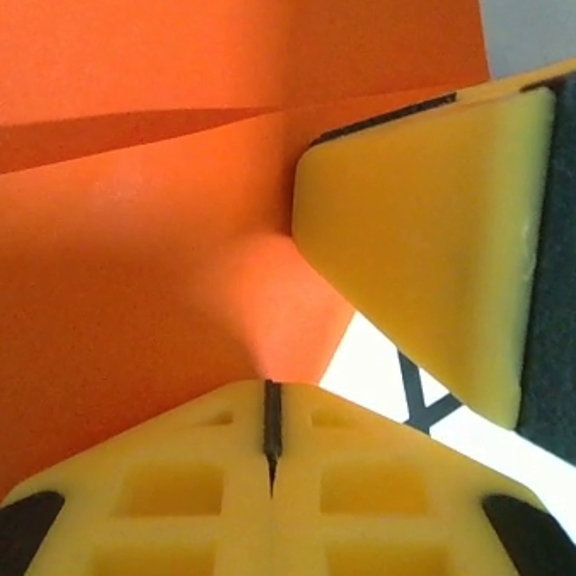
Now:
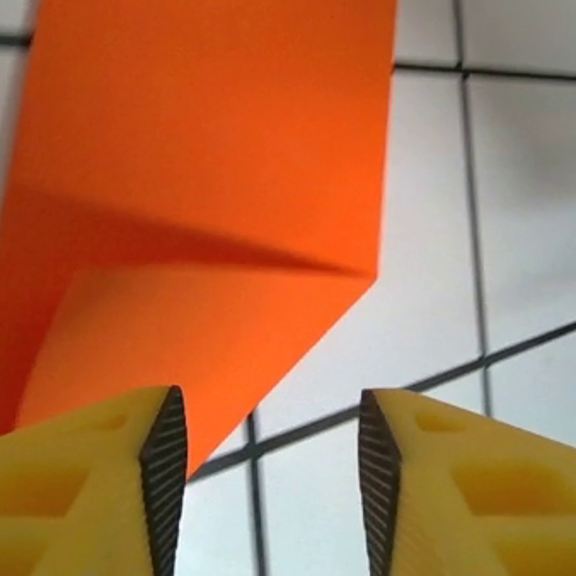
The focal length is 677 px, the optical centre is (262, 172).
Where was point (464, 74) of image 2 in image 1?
out of view
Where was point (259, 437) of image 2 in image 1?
[426, 402]
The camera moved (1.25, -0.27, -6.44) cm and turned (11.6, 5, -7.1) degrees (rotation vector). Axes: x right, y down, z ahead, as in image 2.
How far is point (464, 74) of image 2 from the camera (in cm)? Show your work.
In image 1: out of view, so can't triangulate
Estimated depth ≈ 23.3 cm
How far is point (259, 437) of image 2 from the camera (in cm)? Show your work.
In image 1: (426, 402)
Lens distortion: small
With the camera's turn undone = (426, 402) rotated by (-11.6, -5, 7.1) degrees = (337, 580)
Parallax in y = 580 − 437 = 143 px
Pixels from centre = 580 − 172 = 408 px
Depth = (focal length × move down − pixels from centre × move ahead) ÷ parallax = (677 × (-0.27) − 408 × (-6.44)) ÷ 143 = (-182.79 − (-2627.52)) ÷ 143 = 2444.73 ÷ 143 = 17.1 cm
